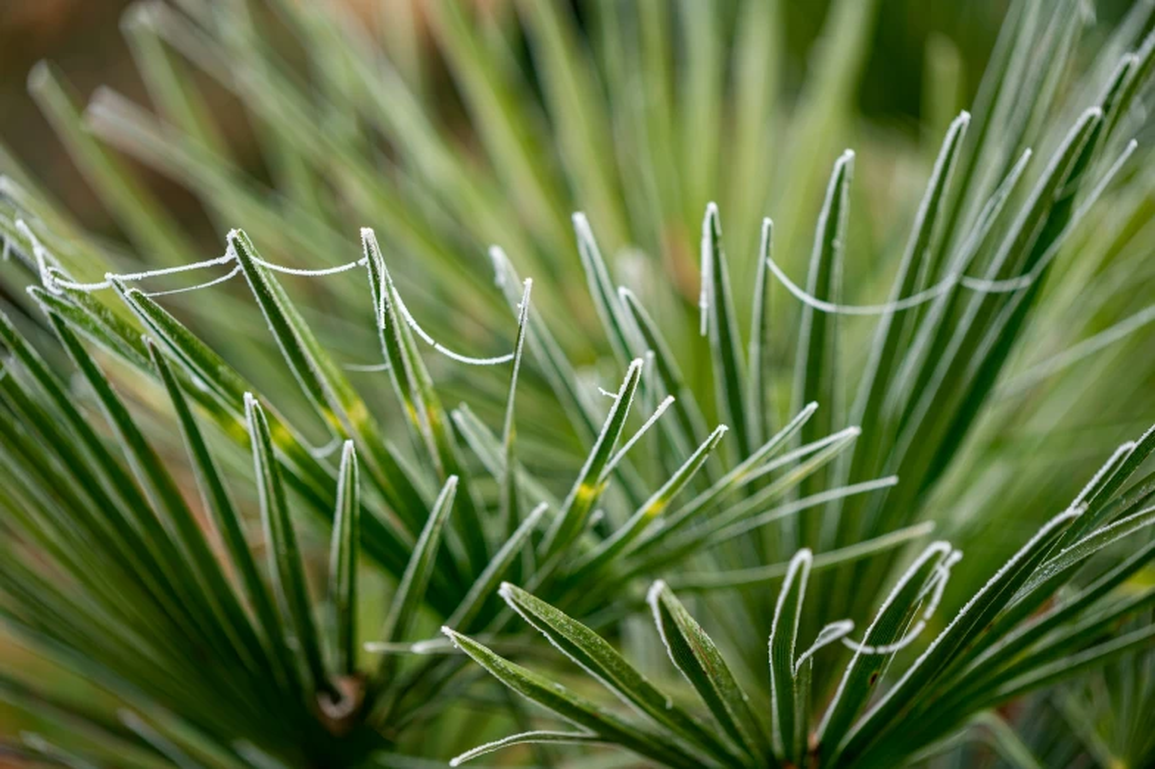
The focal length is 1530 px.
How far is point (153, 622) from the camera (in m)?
0.53
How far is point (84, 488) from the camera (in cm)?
48.2
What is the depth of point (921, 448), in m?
0.54
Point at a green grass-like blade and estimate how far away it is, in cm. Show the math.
Location: (824, 326)
Endpoints: (803, 544), (838, 158)
Size in pixels = √((838 − 803)² + (544 − 158)²) = 388 px
Physical size ≈ 13.0 cm
Distance = focal length × physical size ÷ size in pixels = 1530 × 13.0 ÷ 388 = 51.3 cm
